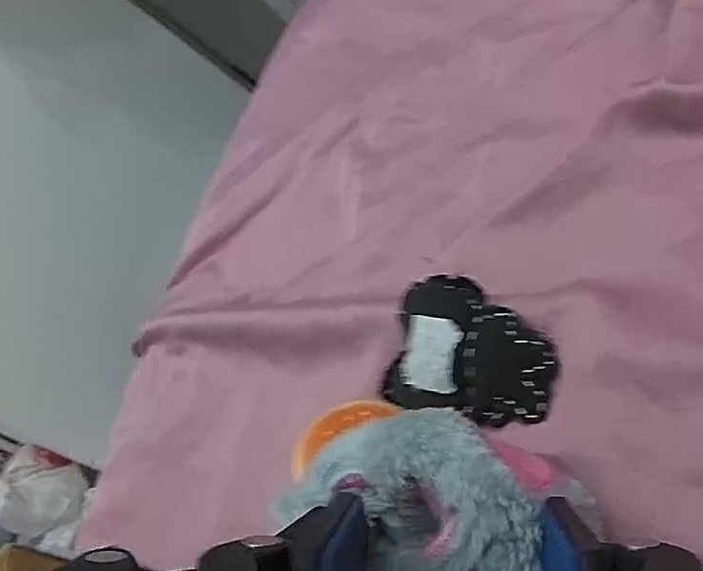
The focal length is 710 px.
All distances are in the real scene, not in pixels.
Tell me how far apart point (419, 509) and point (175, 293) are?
340 mm

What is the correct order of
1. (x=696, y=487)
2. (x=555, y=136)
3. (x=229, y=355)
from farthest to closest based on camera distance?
(x=229, y=355)
(x=555, y=136)
(x=696, y=487)

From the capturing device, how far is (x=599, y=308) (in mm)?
202

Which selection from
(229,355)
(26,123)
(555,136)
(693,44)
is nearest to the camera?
(693,44)

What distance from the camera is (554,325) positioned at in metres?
0.211

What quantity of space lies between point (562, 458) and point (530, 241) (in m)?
0.080

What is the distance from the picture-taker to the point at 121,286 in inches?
53.34

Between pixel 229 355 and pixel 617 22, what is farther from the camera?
pixel 229 355

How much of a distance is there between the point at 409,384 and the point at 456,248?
63mm

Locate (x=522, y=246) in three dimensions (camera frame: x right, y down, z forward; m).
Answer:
(0.058, -0.014, 0.239)

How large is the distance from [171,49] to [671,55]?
4.572ft

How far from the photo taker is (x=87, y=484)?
1294 mm

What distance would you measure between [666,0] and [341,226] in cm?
17.7

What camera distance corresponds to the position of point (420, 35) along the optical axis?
0.376 meters

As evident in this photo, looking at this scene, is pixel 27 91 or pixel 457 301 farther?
pixel 27 91

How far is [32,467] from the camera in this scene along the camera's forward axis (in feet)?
4.068

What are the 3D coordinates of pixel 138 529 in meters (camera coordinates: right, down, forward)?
(-0.117, 0.128, 0.358)

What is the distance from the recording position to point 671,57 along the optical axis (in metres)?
0.218

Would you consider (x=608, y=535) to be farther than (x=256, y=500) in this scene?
No

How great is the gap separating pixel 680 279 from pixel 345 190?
0.199m

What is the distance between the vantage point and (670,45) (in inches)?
8.67

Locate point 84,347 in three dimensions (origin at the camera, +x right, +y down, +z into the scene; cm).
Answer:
(-51.0, 10.9, 129.7)

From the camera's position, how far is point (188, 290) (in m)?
0.438
